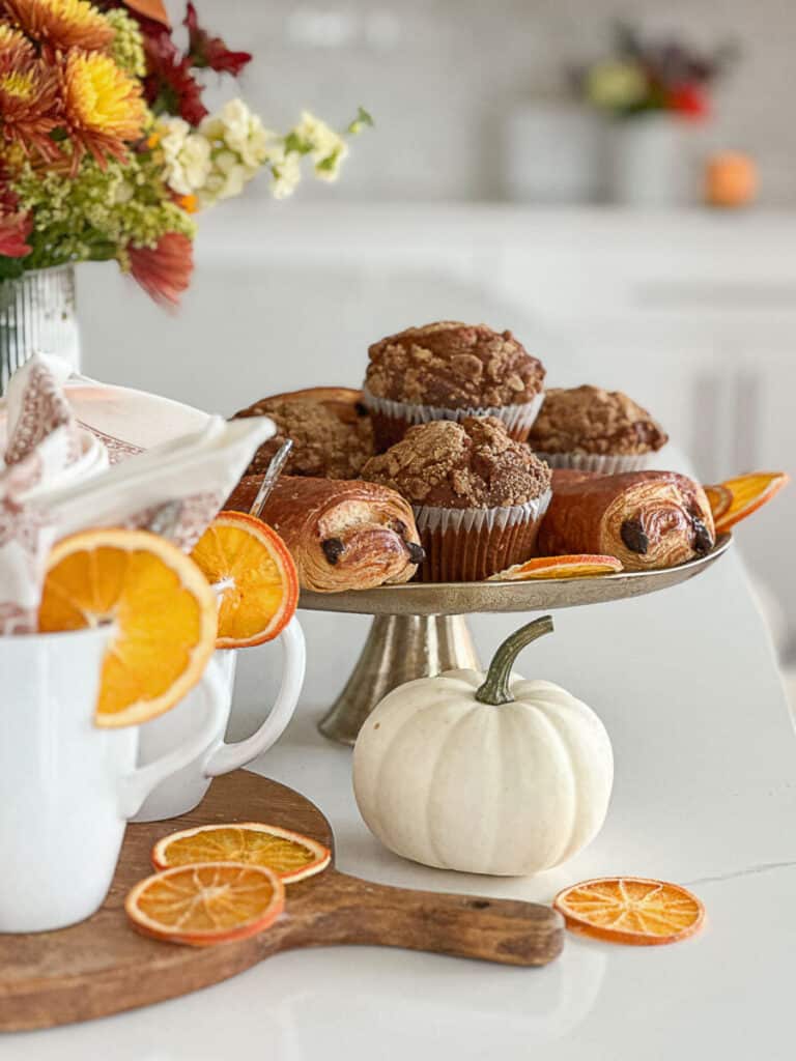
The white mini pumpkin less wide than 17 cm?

Yes

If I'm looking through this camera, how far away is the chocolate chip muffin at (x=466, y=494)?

About 102.0 cm

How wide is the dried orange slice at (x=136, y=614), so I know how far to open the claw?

About 6.4 cm

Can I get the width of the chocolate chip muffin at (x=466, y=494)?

About 7.5 cm

